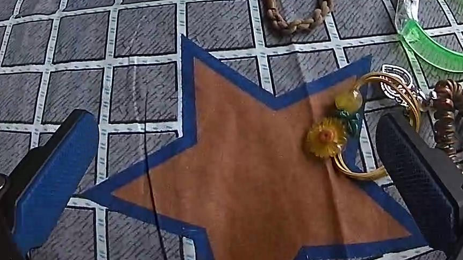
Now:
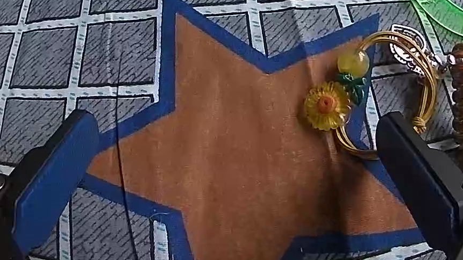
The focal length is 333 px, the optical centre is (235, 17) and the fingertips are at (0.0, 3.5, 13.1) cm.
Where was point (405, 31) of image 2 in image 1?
[393, 70]
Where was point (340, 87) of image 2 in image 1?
[337, 121]
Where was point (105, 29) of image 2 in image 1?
[130, 72]
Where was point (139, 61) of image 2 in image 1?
[163, 101]
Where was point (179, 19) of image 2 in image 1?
[197, 63]
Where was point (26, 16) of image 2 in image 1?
[53, 56]
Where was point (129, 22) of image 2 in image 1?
[151, 65]
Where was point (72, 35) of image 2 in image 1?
[99, 76]
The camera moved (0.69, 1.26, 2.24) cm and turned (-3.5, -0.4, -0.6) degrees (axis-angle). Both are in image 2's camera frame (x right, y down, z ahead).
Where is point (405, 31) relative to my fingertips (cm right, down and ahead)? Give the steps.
Same point in image 1: (393, 70)
Lens distortion: too large to triangulate
Depth by eye ≈ 14.2 cm
Right of the camera ≈ 8.0 cm
Down from the camera ≈ 0.7 cm
From the fingertips = (right, down, depth) − fingertips = (8.0, 0.7, 14.2) − (0.0, 3.5, 13.1) = (8.0, -2.8, 1.1) cm
Would the fingertips close on that exact spot? no
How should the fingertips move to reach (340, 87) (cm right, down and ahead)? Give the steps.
Same point in image 1: (337, 121)
Lens distortion: too large to triangulate
Depth by eye ≈ 12.2 cm
Right of the camera ≈ 4.0 cm
Down from the camera ≈ 2.7 cm
From the fingertips = (right, down, depth) − fingertips = (4.0, 2.7, 12.2) − (0.0, 3.5, 13.1) = (4.0, -0.8, -0.9) cm
Would the fingertips close on that exact spot? maybe
